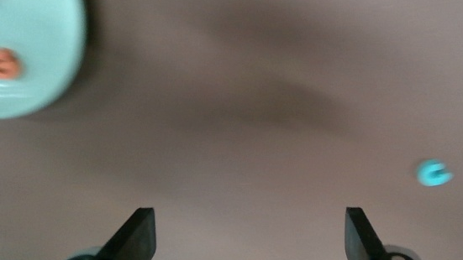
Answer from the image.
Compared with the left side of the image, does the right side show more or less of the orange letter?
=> less
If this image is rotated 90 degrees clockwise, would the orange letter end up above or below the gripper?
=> above
